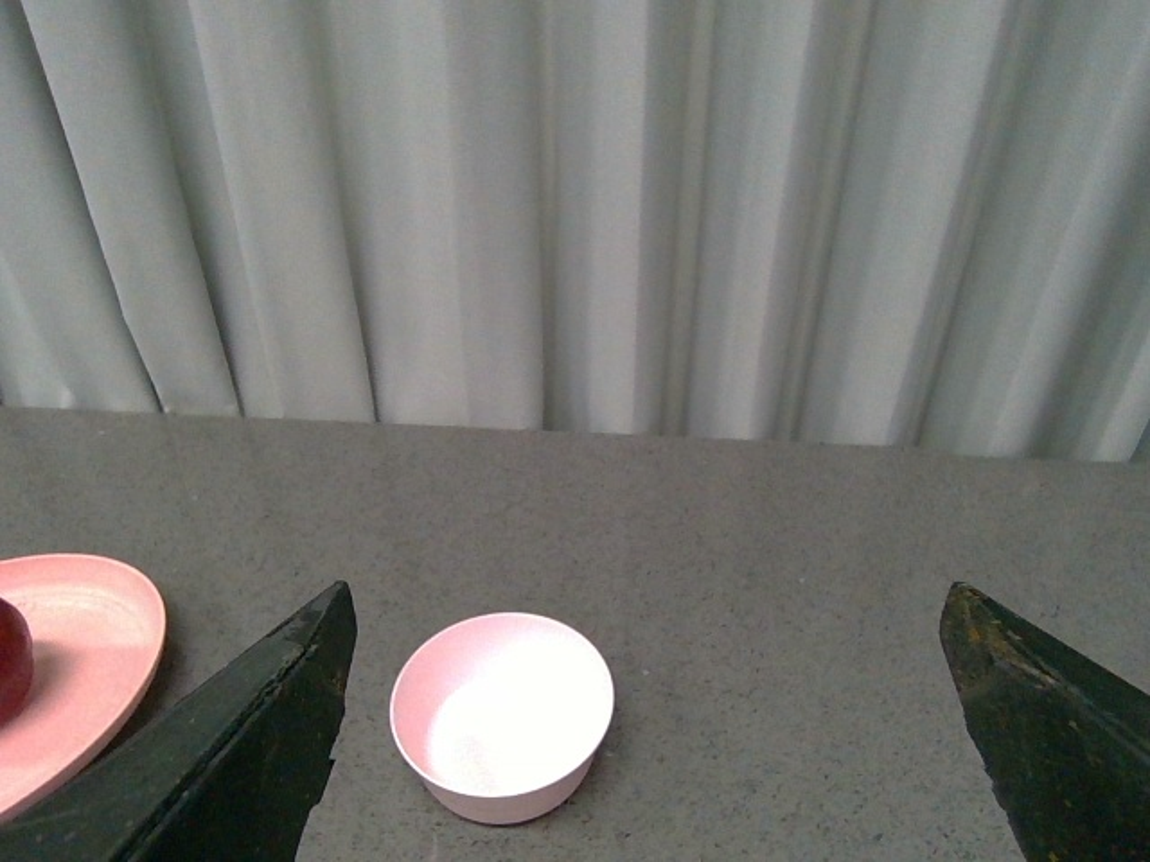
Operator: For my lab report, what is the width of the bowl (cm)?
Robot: 12.0
